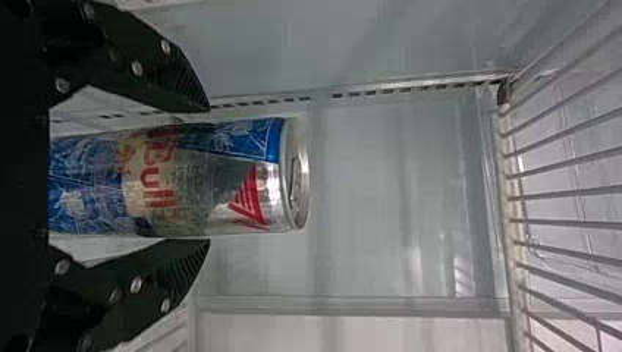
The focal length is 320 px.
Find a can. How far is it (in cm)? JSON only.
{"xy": [192, 179], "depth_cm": 12.8}
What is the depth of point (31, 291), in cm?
8.0
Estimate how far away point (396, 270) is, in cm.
27.9
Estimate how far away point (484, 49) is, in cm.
20.8
